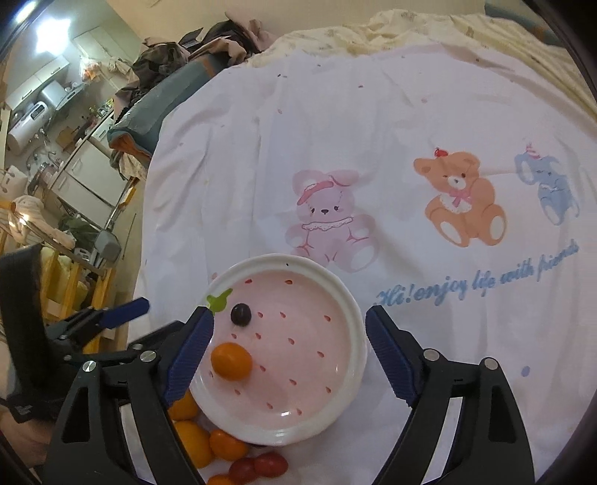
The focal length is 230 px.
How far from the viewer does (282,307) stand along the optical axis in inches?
9.61

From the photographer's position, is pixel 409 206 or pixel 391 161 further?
pixel 391 161

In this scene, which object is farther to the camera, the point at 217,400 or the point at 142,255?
the point at 142,255

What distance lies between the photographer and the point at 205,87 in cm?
48.2

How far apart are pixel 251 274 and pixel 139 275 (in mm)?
230

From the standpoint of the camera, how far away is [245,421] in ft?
0.584

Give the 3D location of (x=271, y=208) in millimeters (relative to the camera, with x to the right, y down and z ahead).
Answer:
(-24, -52, 300)

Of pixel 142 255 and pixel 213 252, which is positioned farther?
pixel 142 255

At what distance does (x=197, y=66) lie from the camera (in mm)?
517

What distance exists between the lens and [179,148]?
408mm

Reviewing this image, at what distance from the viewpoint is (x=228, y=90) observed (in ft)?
1.582

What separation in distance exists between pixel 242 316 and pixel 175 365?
176 millimetres

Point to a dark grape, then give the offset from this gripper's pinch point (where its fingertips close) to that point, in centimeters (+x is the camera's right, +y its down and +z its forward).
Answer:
(241, 314), offset (-5.5, 3.7, 11.4)

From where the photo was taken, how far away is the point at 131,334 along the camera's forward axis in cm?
28.7

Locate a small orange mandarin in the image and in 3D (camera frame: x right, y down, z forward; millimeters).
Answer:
(231, 361), at (-57, 111, 203)

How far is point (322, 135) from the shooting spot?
13.01 inches

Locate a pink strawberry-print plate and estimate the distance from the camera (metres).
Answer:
[321,358], 0.203 metres

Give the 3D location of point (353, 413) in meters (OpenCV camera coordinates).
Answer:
(0.057, 0.147, 0.160)

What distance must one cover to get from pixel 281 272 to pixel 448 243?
179 mm

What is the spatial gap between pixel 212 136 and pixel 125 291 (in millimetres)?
1310
